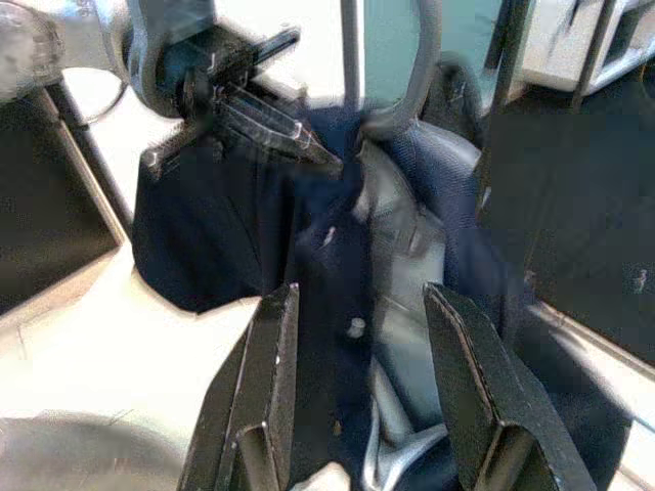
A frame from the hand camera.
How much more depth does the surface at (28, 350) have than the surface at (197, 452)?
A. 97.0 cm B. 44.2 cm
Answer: A
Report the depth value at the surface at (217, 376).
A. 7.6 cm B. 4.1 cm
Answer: A
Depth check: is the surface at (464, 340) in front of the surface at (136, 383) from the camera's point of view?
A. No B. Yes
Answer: B
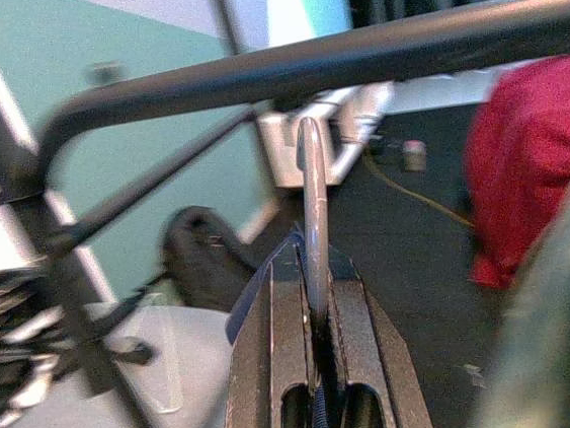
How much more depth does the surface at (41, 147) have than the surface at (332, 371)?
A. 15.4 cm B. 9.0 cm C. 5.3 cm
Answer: A
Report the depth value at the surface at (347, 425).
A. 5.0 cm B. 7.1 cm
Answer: B
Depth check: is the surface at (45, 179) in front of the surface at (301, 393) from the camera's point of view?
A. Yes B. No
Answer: B
